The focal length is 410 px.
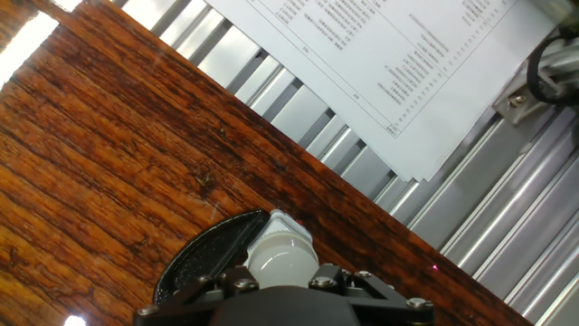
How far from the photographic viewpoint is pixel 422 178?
1.213 ft

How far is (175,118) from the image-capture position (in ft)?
1.156

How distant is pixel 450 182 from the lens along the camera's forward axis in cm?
37.4

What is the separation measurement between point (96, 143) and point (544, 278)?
42.1 cm

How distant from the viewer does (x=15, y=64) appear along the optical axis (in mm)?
341

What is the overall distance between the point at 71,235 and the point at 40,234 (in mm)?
26

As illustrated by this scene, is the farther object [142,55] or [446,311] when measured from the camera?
[446,311]

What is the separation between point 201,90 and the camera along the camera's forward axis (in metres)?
0.353

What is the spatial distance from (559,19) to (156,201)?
39.5cm

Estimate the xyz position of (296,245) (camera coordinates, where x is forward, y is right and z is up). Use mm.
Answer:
(241, 2, -51)

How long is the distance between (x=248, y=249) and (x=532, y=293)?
269mm

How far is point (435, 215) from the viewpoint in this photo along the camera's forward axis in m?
0.374

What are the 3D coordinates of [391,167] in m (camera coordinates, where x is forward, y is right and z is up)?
(0.367, 0.089, -0.008)

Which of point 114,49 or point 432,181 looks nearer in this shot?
point 114,49

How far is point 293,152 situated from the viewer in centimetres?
36.1

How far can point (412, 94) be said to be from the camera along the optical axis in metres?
0.366

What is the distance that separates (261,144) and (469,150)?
0.190m

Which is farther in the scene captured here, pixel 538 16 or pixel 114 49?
pixel 538 16

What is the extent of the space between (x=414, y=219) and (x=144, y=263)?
0.242 metres

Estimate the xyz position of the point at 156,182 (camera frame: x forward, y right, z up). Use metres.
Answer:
(0.353, -0.117, -0.020)

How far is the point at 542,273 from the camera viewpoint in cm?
38.3
